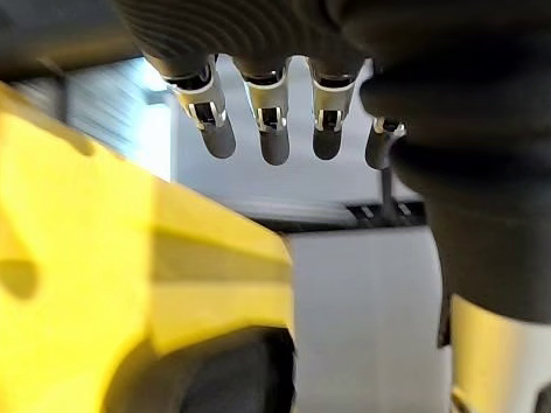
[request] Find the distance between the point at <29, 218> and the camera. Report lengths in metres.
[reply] around 0.106 metres
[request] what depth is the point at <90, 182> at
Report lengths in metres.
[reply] around 0.128 metres
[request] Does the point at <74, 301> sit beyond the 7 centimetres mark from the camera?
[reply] yep
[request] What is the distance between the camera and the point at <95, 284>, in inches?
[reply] around 4.6 inches
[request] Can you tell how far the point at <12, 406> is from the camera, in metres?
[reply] around 0.087 metres
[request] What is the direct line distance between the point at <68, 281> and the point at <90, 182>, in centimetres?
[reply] around 3.6 centimetres
